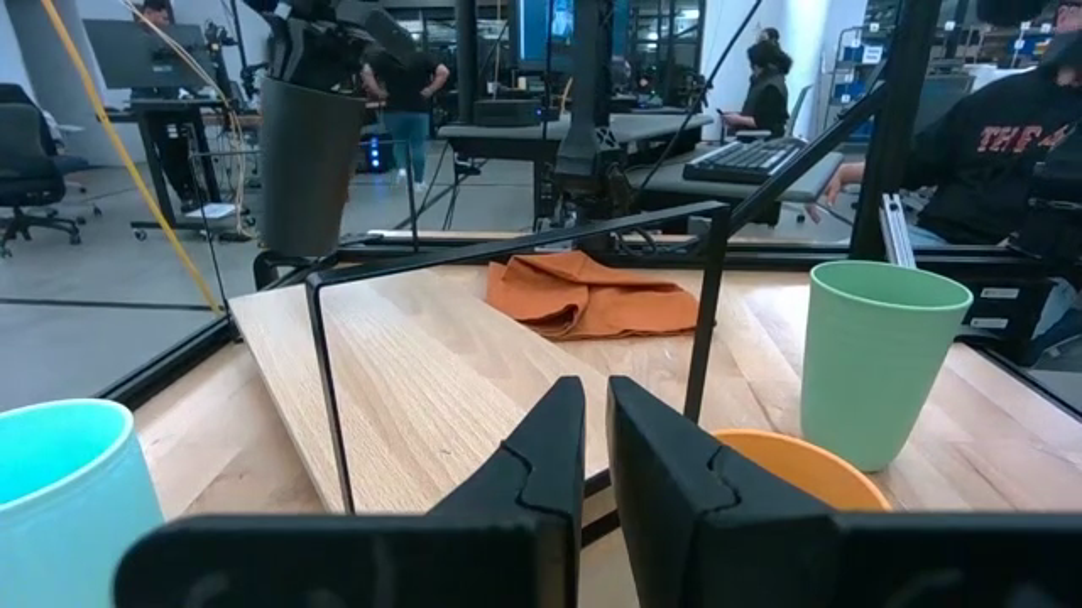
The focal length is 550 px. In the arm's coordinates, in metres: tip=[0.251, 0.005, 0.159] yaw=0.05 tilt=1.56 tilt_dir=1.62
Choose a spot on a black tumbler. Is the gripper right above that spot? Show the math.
Black tumbler: at (313, 152)
Going straight down, the gripper lands: below the image
Error right in the image: about -0.192 m
Error up in the image: about 0.341 m
Image right, in the arm's axes = (cos(yaw), sin(yaw)) = (cos(0.05), sin(0.05)) = (0.999, 0.050)
Image up, in the arm's axes = (-sin(yaw), cos(yaw)) = (-0.050, 0.999)
Move = error right * image right + error up * image up = -0.192 * (0.999, 0.050) + 0.341 * (-0.050, 0.999) = (-0.209, 0.331) m
Target = tip + move = (0.251, 0.005) + (-0.209, 0.331) = (0.042, 0.336) m
Length of the move = sqrt((-0.209)^2 + 0.331^2) = 0.391 m
Lined up (within 0.02 m)? 0.391 >= 0.02, so no
